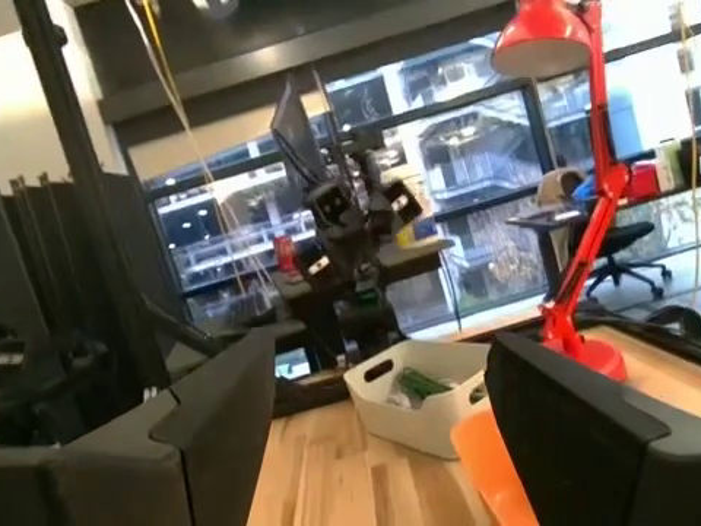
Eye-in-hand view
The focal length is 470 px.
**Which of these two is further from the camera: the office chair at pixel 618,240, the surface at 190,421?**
office chair at pixel 618,240

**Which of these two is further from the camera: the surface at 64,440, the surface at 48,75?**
surface at 64,440

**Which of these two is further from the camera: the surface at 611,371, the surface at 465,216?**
surface at 465,216

